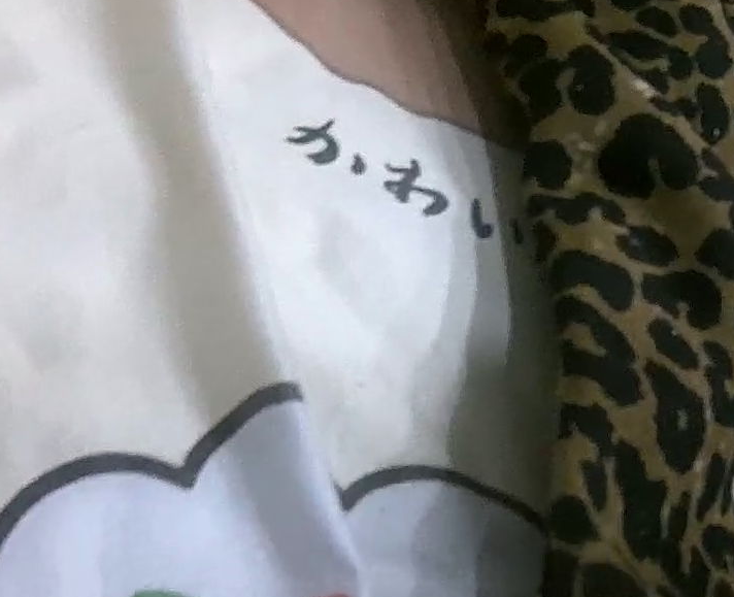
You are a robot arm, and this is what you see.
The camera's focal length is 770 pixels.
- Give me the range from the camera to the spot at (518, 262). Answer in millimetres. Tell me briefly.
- Looking through the camera, the spot at (518, 262) is about 225 millimetres away.
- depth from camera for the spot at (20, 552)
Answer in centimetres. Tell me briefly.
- The estimated depth of the spot at (20, 552) from the camera is 12.5 centimetres.
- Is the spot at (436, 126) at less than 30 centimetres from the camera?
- Yes.
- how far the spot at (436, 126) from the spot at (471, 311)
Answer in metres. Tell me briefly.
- The distance separating the spot at (436, 126) and the spot at (471, 311) is roughly 0.066 metres.
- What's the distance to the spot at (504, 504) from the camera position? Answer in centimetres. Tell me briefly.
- The z-distance from the camera to the spot at (504, 504) is 17.9 centimetres.
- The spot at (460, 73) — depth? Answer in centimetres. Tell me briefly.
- Measured from the camera, the spot at (460, 73) is 25.6 centimetres away.
